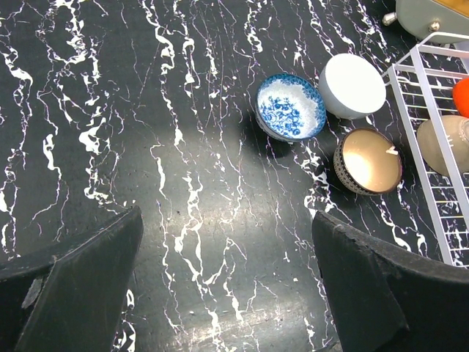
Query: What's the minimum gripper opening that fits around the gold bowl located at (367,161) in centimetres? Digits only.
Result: 10.9
